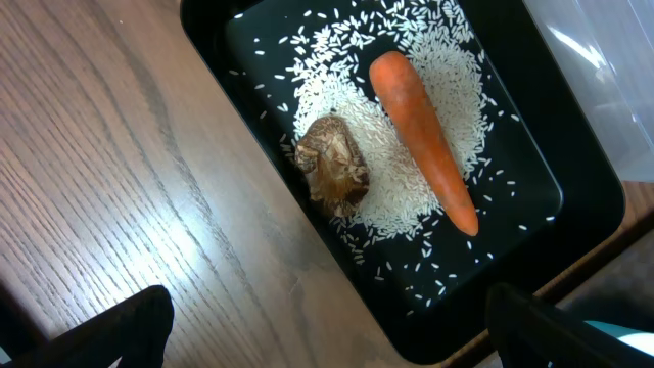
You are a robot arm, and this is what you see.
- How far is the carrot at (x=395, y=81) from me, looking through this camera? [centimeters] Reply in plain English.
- Seen from the camera, the carrot lies at a depth of 20.7 cm.
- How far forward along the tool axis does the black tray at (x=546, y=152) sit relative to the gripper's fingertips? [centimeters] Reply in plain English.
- Projected onto the approach axis, the distance from the fingertips to the black tray comes to 16.6 cm.
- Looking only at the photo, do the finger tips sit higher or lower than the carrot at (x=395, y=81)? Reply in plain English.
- The finger tips are lower in the photo.
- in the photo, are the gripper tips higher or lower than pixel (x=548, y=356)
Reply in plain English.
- In the photo, the gripper tips appear higher than pixel (x=548, y=356).
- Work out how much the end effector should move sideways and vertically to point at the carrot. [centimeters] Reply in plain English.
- In the plane perpendicular to the gripper's axis, the tool must move to align with the carrot by 4.2 cm right and 3.9 cm up.
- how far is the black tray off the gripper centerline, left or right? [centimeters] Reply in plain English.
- In the left-right direction, the black tray is displaced from the claw by 16.6 cm right.
